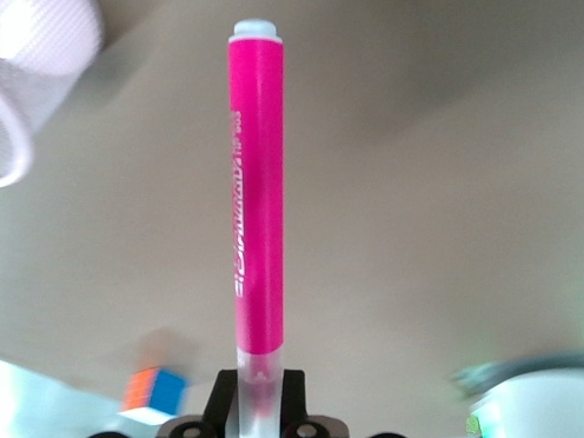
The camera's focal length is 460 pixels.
Input: Tell me the distance between the camera and the point at (470, 167). Roughly is fine.
Output: Around 31 centimeters.
Input: From this vantage point, how far off is the point at (31, 47)? Roughly is fine.
Output: Around 20 centimeters.
Input: Find the distance between the point at (343, 110) and the point at (214, 150). Roughly is fine.
Output: Around 9 centimeters.
Input: Is the point at (329, 190) nearer to the point the photo was taken from than the point at (264, 130)?
Output: No.
Input: How far is the point at (214, 150) from where the picture was taken? Roughly is fine.
Output: Around 32 centimeters.
Input: Is the point at (343, 110) more than 10 centimeters from where the picture was taken?
Output: Yes.
Input: What's the camera depth reading for the point at (216, 28)? Roughly is fine.
Output: Around 25 centimeters.
